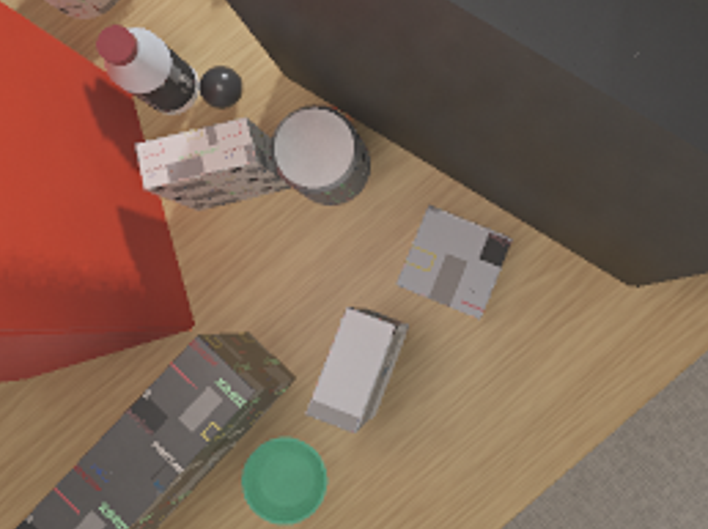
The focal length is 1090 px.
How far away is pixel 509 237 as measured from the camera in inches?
38.01

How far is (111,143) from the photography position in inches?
36.27

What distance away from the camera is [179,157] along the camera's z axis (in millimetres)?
857

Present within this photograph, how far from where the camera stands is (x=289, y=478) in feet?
3.28

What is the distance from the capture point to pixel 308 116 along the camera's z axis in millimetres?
907

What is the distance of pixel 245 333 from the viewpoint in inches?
39.19

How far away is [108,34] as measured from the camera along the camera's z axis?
2.867 feet
